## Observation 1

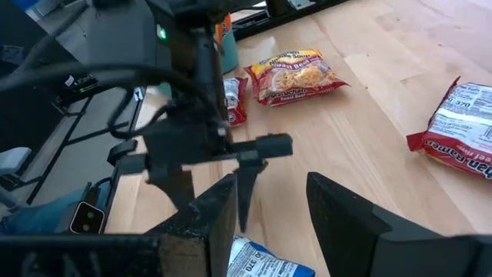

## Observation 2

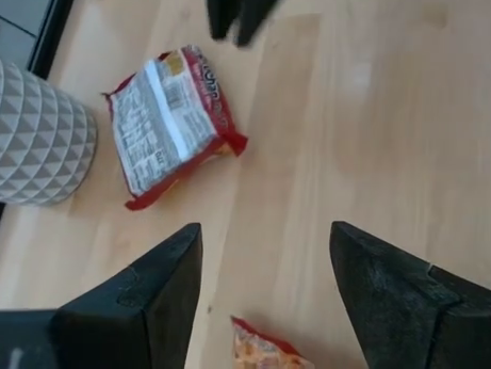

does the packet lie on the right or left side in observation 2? Left.
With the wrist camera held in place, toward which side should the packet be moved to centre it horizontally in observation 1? Left.
